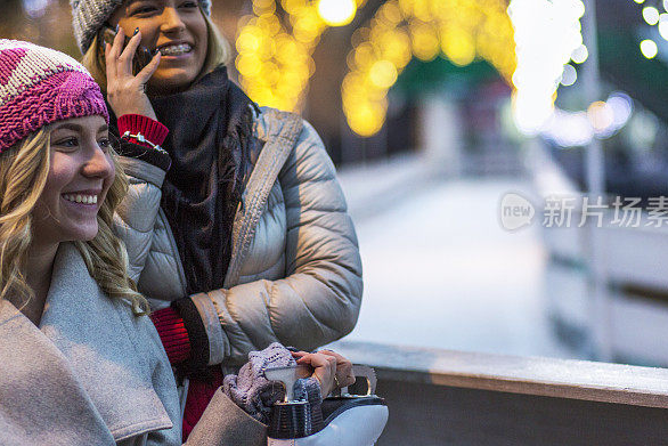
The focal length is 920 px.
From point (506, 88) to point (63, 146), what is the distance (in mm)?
33754

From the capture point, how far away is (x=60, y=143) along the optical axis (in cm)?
175

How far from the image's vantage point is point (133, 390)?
177cm

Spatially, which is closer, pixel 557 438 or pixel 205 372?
pixel 205 372

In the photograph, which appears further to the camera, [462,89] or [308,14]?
[462,89]

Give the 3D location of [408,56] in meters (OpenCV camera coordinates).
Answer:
(1.37, -3.06, 16.88)

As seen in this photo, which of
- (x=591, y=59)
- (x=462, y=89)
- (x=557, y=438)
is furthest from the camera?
(x=462, y=89)

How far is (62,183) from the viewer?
1729mm

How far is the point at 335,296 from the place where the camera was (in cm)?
224

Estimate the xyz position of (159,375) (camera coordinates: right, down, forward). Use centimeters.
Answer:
(-37, 32, 192)

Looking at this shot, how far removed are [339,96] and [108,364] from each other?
1811 cm

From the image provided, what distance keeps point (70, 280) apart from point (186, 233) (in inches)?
18.1

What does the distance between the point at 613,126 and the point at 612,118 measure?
262cm

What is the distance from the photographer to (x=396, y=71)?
16353 millimetres

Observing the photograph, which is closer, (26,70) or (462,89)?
(26,70)

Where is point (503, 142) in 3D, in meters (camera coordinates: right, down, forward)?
(4.98, -2.39, 27.16)

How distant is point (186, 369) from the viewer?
7.09 feet

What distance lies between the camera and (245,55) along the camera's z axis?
8.72 m

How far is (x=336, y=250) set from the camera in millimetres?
2296

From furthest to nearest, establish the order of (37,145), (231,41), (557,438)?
(231,41) > (557,438) > (37,145)

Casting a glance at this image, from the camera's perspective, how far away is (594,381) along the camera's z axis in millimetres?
2308

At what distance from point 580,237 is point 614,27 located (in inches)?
61.4

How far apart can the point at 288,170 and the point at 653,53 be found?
4.15m
